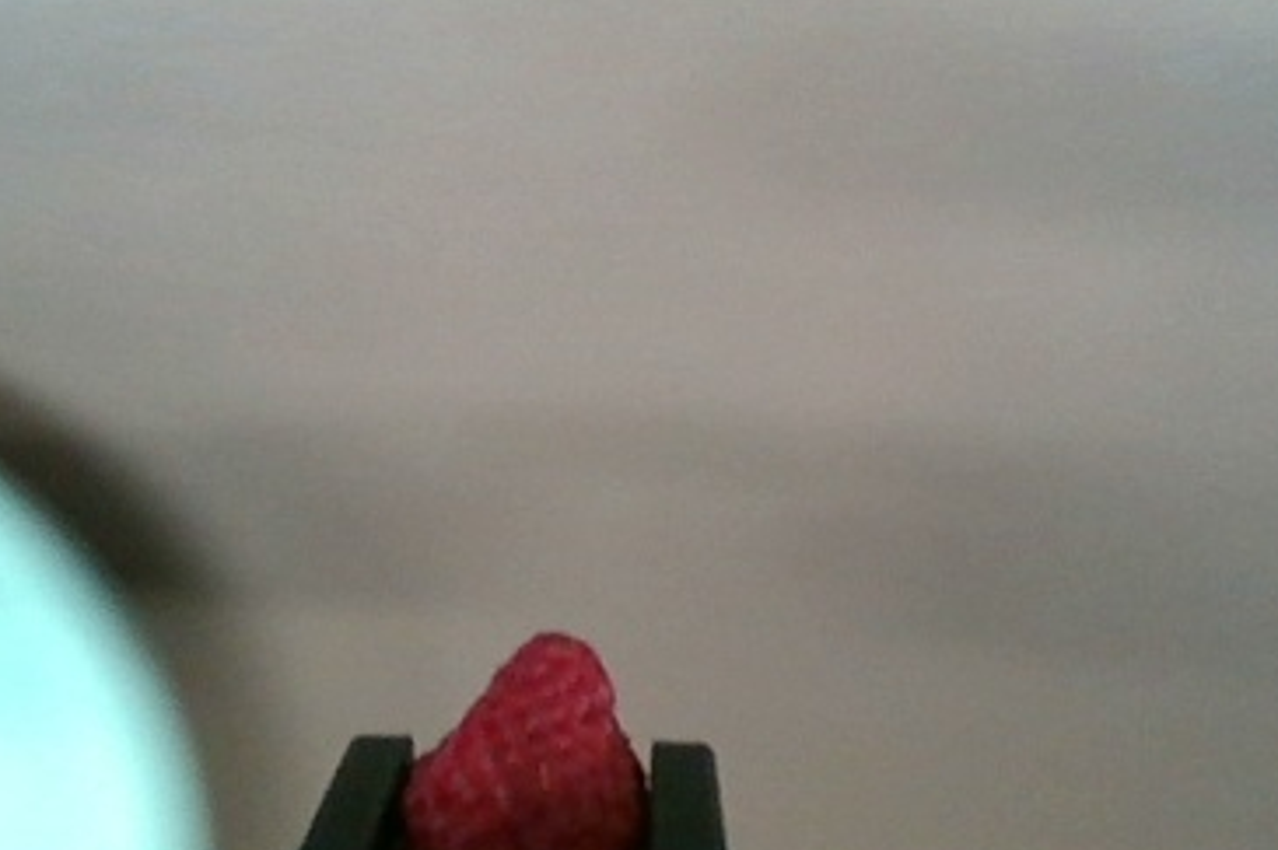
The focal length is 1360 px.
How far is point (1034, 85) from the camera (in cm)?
23.7
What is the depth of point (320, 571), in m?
0.27
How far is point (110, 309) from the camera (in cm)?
25.8
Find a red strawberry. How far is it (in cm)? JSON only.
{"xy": [526, 806], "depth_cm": 13.6}
